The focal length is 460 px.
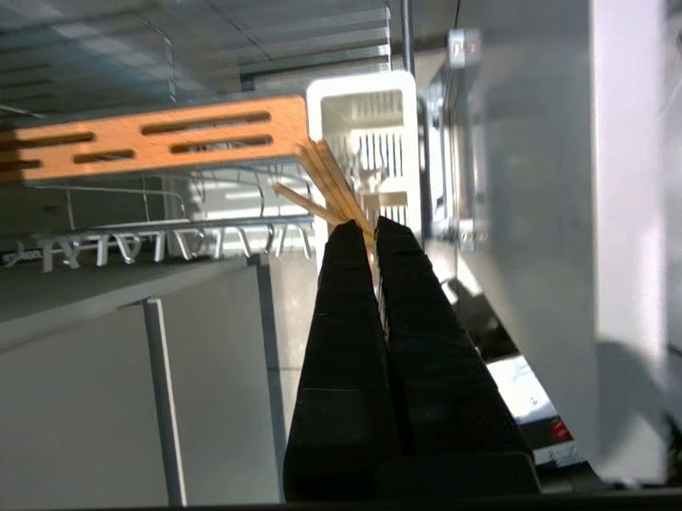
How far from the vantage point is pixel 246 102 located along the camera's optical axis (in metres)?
0.368

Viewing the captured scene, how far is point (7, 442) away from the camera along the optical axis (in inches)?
13.68

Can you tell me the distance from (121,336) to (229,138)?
0.263 meters

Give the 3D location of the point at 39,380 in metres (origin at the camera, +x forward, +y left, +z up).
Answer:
(0.383, 0.256, -0.106)

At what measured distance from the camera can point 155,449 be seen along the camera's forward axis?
0.522 m

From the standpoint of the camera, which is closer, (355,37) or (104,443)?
(104,443)

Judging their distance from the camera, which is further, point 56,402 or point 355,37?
point 355,37

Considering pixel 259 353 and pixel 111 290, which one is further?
pixel 259 353

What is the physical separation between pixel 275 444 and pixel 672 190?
85.9 centimetres

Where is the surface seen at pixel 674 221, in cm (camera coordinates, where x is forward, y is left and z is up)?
(80.8, -57.8, 6.0)

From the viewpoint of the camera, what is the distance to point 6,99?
0.486 m

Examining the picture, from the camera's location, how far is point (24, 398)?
1.204 ft

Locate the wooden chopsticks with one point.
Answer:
[332,186]

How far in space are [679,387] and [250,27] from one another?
738mm

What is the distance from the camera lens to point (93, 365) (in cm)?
44.3

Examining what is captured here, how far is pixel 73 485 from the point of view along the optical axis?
404mm

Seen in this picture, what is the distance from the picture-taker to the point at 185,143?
1.241ft

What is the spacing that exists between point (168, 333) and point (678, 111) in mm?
878
